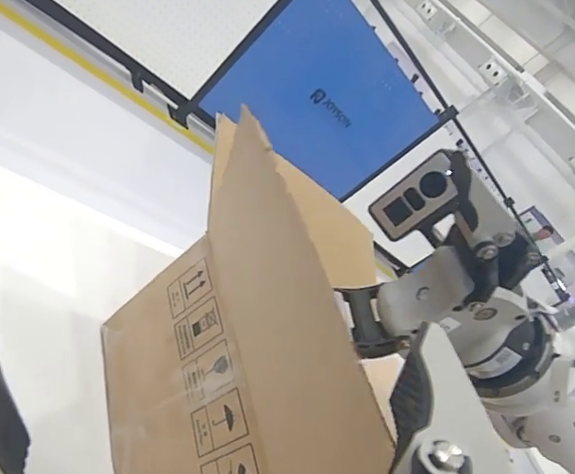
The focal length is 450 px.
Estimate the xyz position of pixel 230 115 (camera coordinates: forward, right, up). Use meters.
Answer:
(2.815, -0.342, 0.724)

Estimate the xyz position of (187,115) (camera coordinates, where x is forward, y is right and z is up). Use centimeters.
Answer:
(269.3, -58.1, 71.0)

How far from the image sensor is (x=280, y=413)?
0.816 feet

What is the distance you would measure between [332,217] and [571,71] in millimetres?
7342

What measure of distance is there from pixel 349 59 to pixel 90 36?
1.419 meters

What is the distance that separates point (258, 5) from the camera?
7.909ft

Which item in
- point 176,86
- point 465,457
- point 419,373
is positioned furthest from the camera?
point 176,86

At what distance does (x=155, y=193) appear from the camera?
197.1 centimetres

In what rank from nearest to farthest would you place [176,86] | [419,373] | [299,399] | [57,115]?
[419,373] → [299,399] → [57,115] → [176,86]

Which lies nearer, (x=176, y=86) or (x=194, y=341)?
(x=194, y=341)

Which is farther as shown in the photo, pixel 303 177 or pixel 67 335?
pixel 303 177

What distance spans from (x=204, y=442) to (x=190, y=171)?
2195 millimetres

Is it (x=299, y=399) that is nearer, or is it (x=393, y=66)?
(x=299, y=399)

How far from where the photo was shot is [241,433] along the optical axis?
27.5 centimetres

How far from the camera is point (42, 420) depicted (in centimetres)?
31.4

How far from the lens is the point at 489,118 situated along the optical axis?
6553 mm

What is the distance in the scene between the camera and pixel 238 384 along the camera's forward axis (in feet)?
0.956

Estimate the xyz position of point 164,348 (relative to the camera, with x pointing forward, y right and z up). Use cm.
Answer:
(35.0, -9.7, -9.0)

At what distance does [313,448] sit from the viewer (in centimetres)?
22.3

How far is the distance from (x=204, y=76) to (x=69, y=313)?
238.4 cm

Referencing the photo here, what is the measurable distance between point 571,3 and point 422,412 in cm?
784.8

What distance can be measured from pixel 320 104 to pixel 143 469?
2827mm

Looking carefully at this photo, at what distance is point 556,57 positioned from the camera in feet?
22.050
